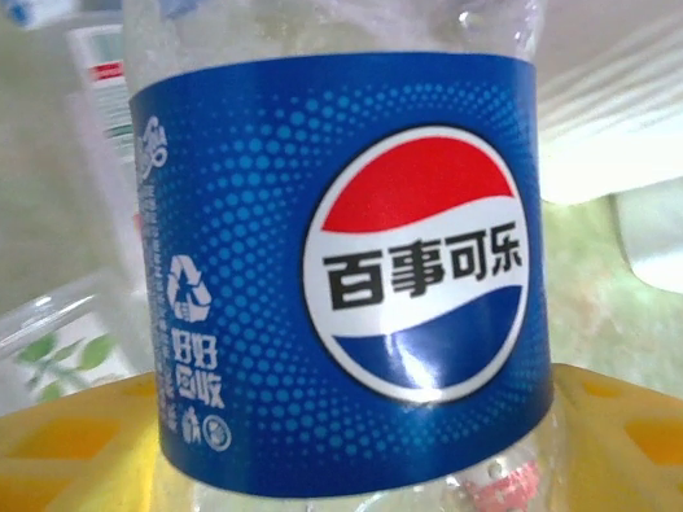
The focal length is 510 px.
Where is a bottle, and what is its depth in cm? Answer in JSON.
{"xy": [300, 279], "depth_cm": 5.8}
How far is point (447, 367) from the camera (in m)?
0.06
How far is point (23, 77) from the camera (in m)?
0.24
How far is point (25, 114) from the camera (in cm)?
23.8
